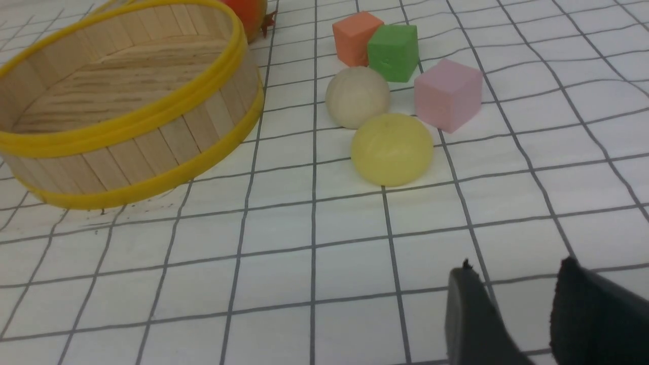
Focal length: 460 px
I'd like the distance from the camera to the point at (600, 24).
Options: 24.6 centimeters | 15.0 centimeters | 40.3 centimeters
40.3 centimeters
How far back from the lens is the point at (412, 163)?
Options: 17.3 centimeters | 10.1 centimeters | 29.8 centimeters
29.8 centimeters
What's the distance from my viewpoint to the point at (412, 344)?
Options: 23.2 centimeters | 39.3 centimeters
23.2 centimeters
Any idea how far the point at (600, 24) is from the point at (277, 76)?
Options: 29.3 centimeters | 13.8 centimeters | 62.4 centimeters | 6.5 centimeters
29.3 centimeters
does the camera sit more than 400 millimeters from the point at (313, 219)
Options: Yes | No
No
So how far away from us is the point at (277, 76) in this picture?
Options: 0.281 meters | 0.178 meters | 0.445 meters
0.445 meters
